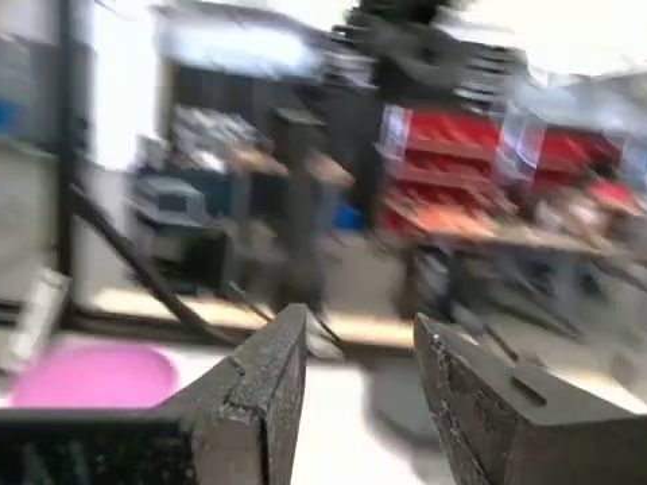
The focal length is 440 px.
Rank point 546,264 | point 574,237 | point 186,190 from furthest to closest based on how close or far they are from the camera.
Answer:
point 546,264
point 574,237
point 186,190

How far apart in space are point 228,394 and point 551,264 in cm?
402.7

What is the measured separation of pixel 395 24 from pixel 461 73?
6.9 cm

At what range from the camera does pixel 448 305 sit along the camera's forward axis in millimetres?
2950

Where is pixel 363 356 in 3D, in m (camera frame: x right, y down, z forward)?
(0.064, 0.184, 0.705)

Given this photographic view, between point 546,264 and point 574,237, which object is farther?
point 546,264

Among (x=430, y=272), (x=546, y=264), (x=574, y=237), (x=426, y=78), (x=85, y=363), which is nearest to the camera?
(x=426, y=78)

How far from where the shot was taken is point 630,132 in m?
3.753

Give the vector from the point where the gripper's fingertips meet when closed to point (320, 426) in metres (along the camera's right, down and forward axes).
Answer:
(-0.012, 0.212, 0.435)

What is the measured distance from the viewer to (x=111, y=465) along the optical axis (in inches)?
1.45

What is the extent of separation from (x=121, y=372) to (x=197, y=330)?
13.0 cm

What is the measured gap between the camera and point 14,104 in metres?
3.691

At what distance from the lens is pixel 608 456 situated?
4.4 centimetres

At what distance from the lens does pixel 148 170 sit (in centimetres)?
255.7

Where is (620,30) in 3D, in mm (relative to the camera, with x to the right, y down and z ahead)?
(2449, -1751, 3637)

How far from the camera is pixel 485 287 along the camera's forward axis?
9.840 ft

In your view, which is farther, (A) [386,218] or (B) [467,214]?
(A) [386,218]

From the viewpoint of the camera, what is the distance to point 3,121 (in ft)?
12.037

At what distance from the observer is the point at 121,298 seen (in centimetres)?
78.2

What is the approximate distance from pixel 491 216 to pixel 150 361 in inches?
124.71

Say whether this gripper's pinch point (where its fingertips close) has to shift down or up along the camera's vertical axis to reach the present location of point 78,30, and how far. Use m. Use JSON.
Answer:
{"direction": "up", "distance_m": 0.297}

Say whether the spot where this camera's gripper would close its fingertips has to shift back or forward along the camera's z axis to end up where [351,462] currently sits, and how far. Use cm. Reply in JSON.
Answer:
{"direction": "forward", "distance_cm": 38.4}

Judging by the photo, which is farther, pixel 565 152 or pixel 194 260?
pixel 565 152

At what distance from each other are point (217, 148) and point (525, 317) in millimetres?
2503

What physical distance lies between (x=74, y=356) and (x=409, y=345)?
0.518 meters

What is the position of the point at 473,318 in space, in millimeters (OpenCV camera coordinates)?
(1033, 526, 3026)

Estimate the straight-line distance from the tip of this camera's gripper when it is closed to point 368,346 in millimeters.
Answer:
655
